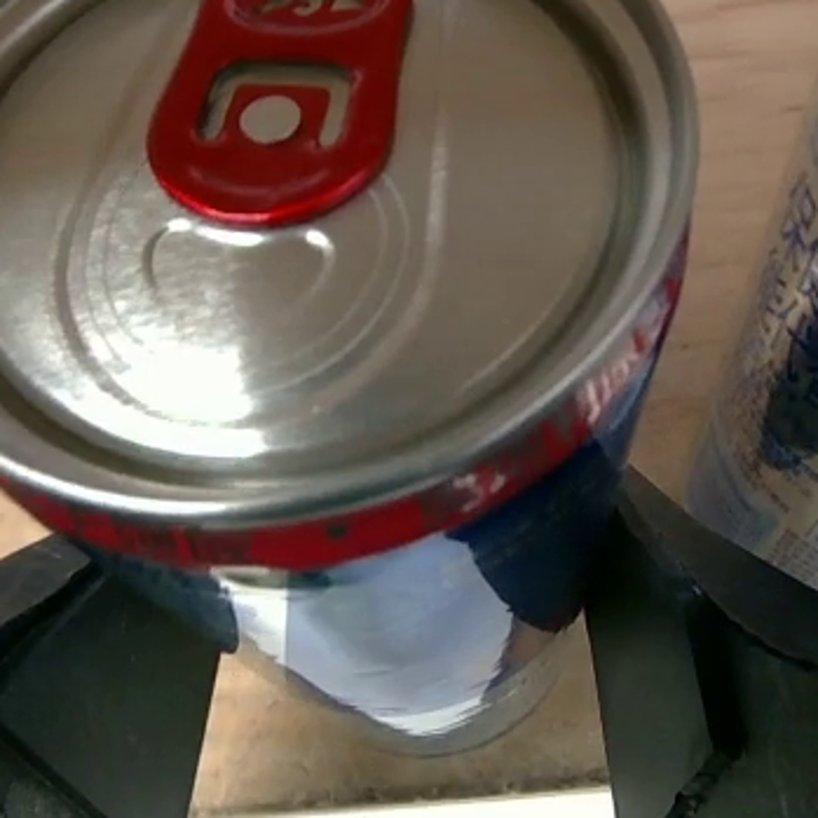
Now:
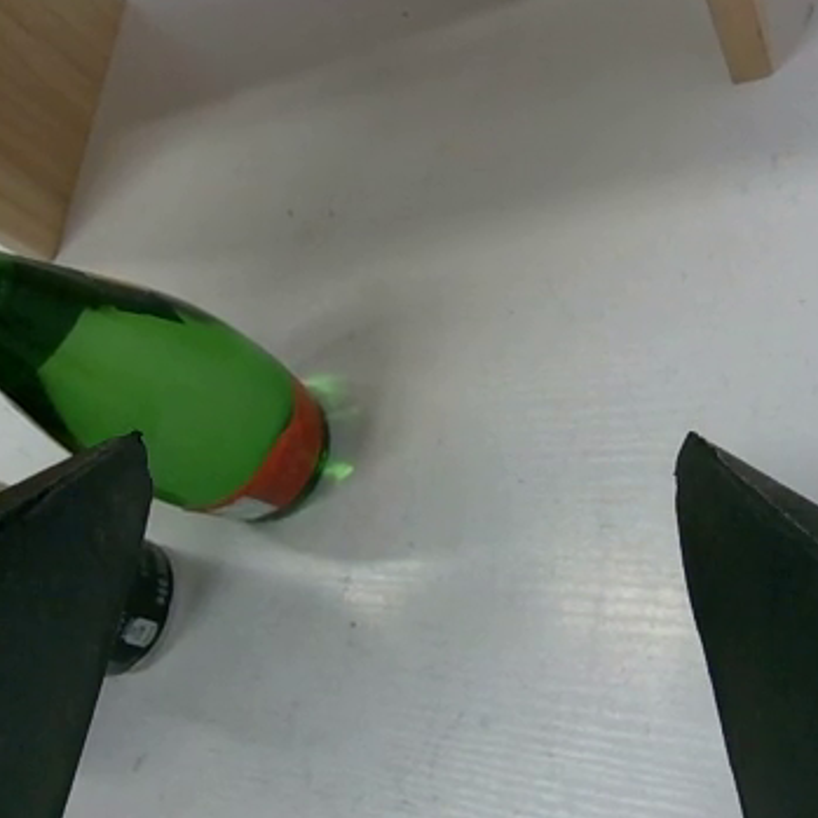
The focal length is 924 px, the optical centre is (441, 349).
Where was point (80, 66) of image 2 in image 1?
out of view
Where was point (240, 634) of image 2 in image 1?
out of view
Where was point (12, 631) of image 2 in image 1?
on the gripper
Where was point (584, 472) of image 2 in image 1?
out of view
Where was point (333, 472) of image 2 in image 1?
out of view
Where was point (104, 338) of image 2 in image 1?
out of view
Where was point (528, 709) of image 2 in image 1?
out of view
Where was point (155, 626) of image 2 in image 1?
out of view
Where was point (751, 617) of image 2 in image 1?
on the gripper
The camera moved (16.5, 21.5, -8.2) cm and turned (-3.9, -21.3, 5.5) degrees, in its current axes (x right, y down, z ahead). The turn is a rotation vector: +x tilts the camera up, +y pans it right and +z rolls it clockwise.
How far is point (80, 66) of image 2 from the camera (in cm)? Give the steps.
Match in image 1: out of view, so can't triangulate
Depth by eye ≈ 55.3 cm
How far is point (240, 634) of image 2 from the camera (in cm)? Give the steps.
Match in image 1: out of view, so can't triangulate
Depth by eye ≈ 35.4 cm
